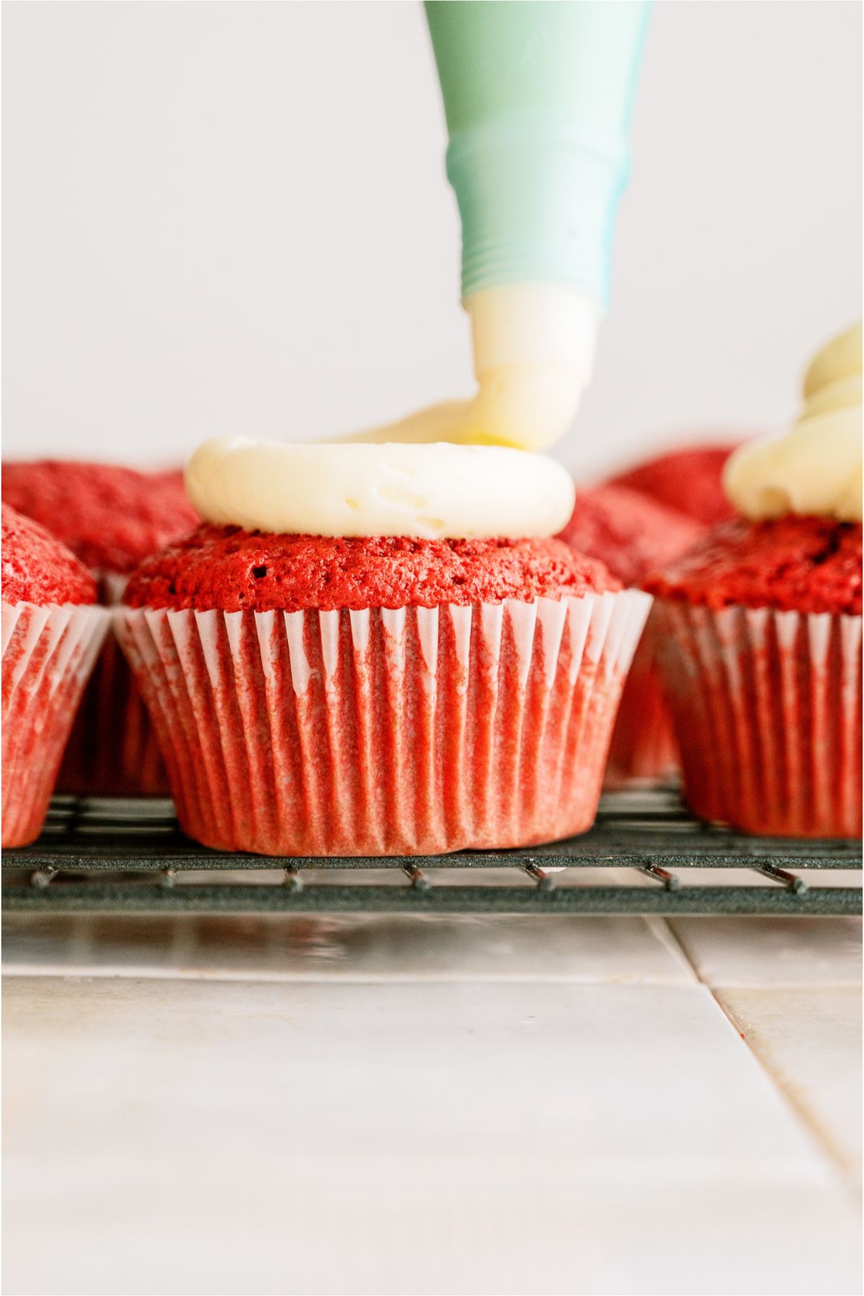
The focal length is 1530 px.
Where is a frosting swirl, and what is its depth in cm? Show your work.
Position in the image: (380, 487)
Opposite edges: (186, 479), (574, 495)
Size in pixels = sqrt((574 - 186)^2 + (495 - 479)^2) = 388 px
Actual size ≈ 5.0 cm
Depth = focal length * actual size / size in pixels = 1530 * 5.0 / 388 = 19.7 cm
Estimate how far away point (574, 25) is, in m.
0.189
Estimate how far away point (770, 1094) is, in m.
0.164
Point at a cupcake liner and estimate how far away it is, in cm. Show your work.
Position in the image: (385, 719)
Opposite edges: (155, 727), (614, 712)
Size in pixels = sqrt((614 - 155)^2 + (727 - 712)^2) = 459 px
Actual size ≈ 6.1 cm
Depth = focal length * actual size / size in pixels = 1530 * 6.1 / 459 = 20.3 cm
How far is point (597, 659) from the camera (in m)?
0.213
